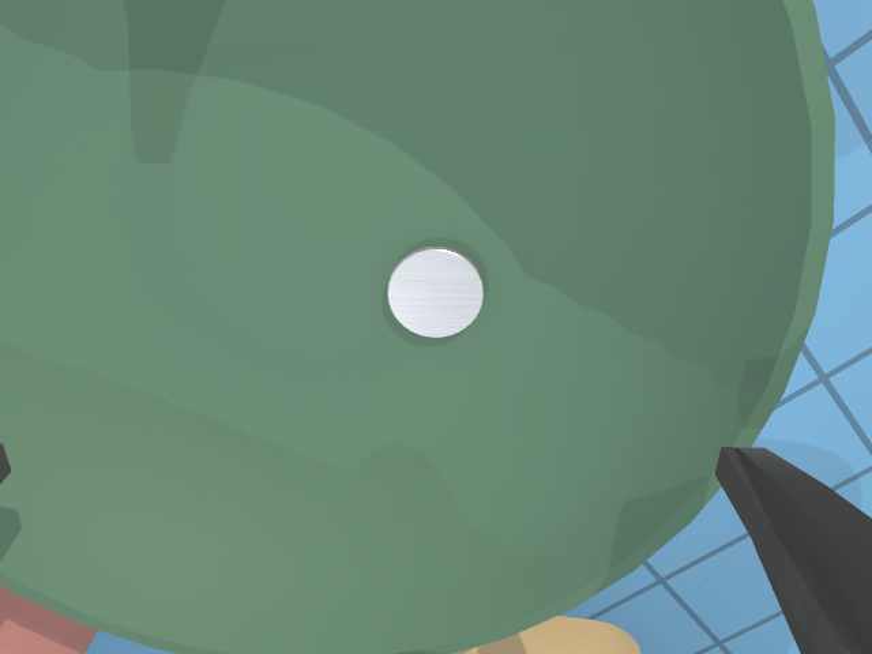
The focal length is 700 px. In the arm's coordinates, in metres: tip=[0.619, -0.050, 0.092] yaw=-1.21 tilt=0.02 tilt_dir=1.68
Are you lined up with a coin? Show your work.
Coin: pixel (435, 292)
Where the gripper would land: (385, 337)
Error right in the picture ≈ 0.011 m
Error up in the picture ≈ 0.011 m
Picture right, in the arm's axes = (cos(yaw), sin(yaw)) = (cos(-1.21), sin(-1.21)) = (0.353, -0.936)
Picture up, in the arm's axes = (-sin(yaw), cos(yaw)) = (0.936, 0.353)
Move = error right × picture right + error up × picture up = 0.011 × (0.353, -0.936) + 0.011 × (0.936, 0.353) = (0.014, -0.006) m
Target = tip + move = (0.619, -0.050) + (0.014, -0.006) = (0.633, -0.056) m
Length of the move = √(0.014² + (-0.006)²) = 0.015 m
Lined up (within 0.02 m)? 0.015 < 0.02, so yes
